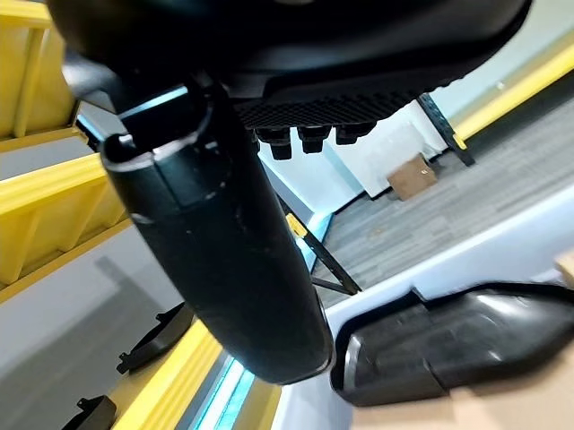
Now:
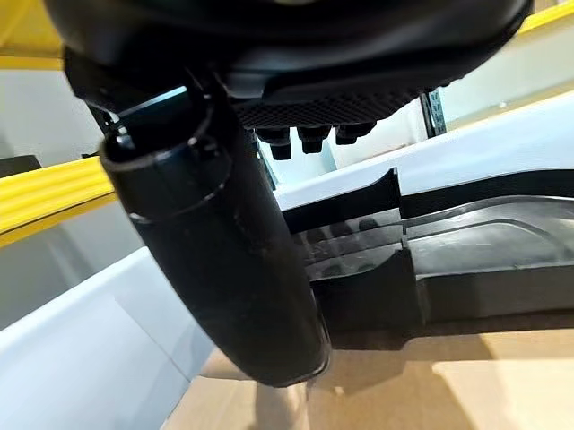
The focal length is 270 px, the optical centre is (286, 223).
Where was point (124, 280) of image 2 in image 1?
[297, 393]
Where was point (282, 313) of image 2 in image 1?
on the gripper
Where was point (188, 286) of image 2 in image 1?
on the gripper
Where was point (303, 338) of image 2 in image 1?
on the gripper
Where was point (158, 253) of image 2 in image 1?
on the gripper
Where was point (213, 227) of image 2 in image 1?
on the gripper
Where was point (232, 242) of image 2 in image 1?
on the gripper
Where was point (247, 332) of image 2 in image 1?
on the gripper
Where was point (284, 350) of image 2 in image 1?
on the gripper
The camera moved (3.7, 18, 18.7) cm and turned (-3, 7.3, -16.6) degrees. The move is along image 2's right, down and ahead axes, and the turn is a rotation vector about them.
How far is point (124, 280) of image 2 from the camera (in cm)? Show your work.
Match in image 1: (297, 393)
Lens distortion: small
With the camera's turn undone = (297, 393) rotated by (3, -7.3, 16.6) degrees = (217, 368)
Disparity in x = 217 − 124 = 93 px
Pixels from centre = 217 − 286 = -69 px
Depth = (focal length × move right − pixels from centre × move ahead) / disparity = (270 × 3.7 − (-69) × 18.7) / 93 = (999 − (-1290.3)) / 93 = 2289.3 / 93 = 24.6 cm
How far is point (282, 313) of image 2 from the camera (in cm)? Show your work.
Match in image 1: it moves with the camera, so can't triangulate
Depth by eye ≈ 7.2 cm
